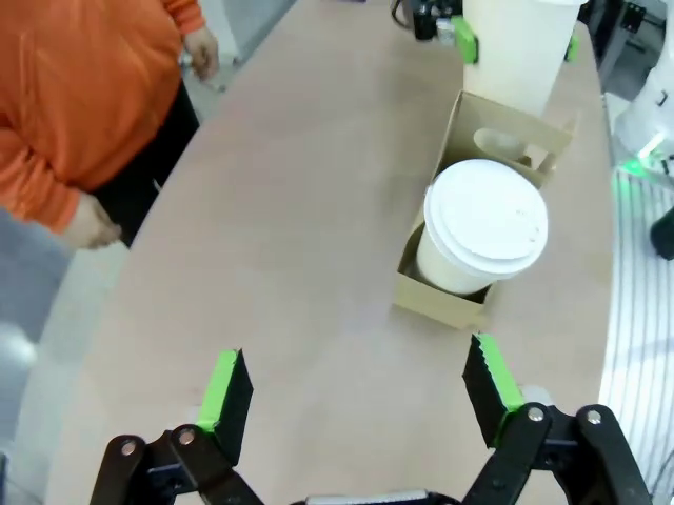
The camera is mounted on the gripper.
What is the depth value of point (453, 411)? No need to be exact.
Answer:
Approximately 0.35 m.
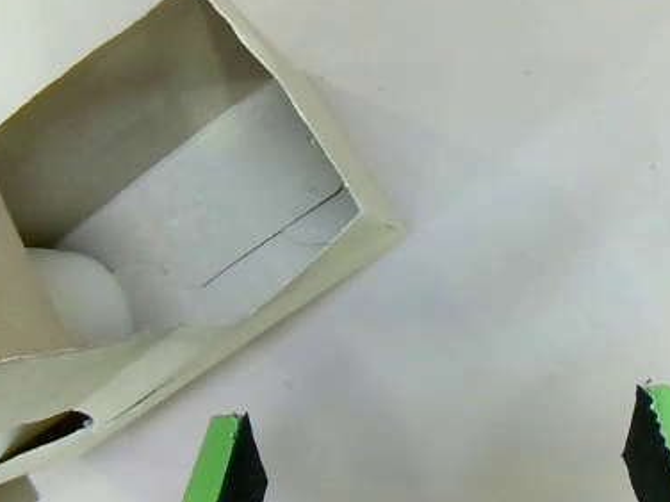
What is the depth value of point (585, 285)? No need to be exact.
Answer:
Approximately 0.22 m.
